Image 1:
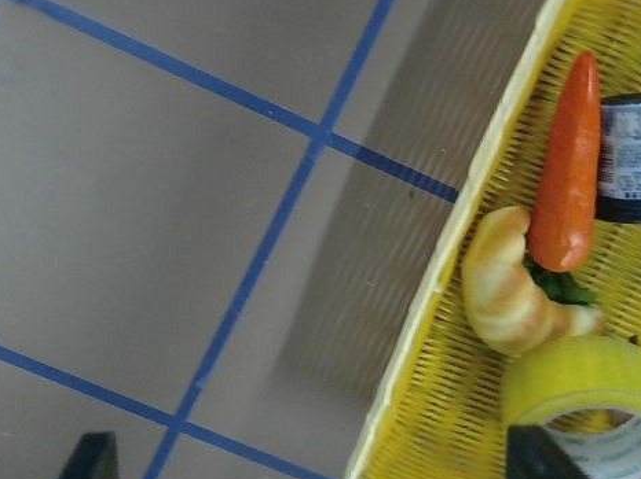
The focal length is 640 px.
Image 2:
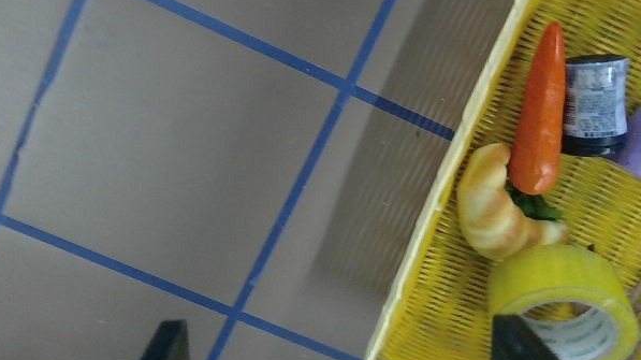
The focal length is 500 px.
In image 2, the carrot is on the right.
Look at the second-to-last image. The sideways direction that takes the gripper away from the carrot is left.
